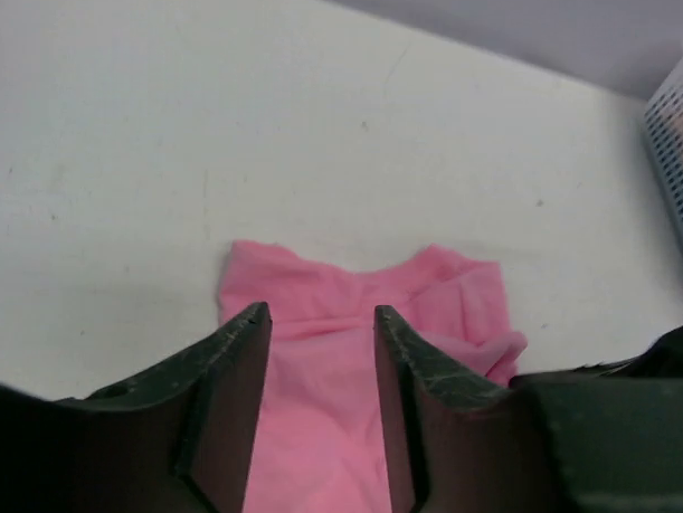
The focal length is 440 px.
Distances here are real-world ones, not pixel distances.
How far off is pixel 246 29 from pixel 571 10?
1.233 feet

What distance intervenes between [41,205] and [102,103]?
10.3cm

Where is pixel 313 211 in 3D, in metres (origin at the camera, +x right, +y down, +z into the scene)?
(-0.024, -0.038, 0.380)

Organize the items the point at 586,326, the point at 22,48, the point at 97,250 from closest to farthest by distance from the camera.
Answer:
the point at 97,250
the point at 22,48
the point at 586,326

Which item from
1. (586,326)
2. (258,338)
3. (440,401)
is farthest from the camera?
(586,326)

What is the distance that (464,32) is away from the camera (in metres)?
0.547

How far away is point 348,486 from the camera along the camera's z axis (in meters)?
0.277

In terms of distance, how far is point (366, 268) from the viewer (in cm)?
37.2

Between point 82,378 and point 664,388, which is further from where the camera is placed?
point 82,378

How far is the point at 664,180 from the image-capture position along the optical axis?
541mm

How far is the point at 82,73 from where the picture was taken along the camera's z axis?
36.5 cm

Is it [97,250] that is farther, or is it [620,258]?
[620,258]

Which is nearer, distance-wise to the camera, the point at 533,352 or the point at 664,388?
the point at 664,388

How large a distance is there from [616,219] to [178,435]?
55.1 cm

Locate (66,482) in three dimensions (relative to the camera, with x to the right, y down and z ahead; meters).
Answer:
(-0.031, 0.025, 0.048)

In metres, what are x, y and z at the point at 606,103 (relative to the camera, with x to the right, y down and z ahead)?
(0.353, -0.204, 0.588)

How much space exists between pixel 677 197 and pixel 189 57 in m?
0.562

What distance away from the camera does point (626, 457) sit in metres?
0.032

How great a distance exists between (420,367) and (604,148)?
0.573 meters

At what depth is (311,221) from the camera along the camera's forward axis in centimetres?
37.5

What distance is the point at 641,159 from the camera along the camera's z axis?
22.04 inches

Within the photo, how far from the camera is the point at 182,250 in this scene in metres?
0.331

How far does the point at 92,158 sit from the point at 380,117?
26.7cm
